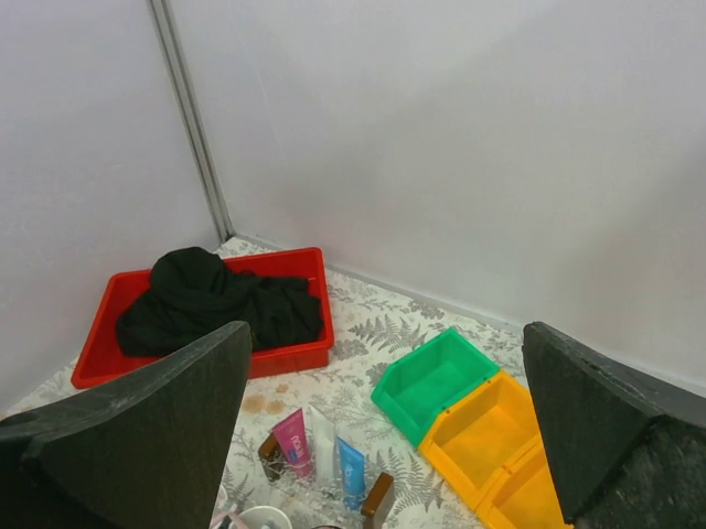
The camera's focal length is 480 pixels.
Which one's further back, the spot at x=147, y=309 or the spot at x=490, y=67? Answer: spot at x=147, y=309
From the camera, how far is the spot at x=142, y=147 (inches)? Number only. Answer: 39.6
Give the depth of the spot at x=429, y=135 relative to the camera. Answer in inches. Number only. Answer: 31.5
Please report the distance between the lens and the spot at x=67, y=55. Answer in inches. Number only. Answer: 32.9
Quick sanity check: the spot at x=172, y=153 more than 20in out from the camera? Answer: yes
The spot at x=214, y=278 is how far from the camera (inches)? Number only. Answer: 38.1
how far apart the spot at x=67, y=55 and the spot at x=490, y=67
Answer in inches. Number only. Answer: 27.4
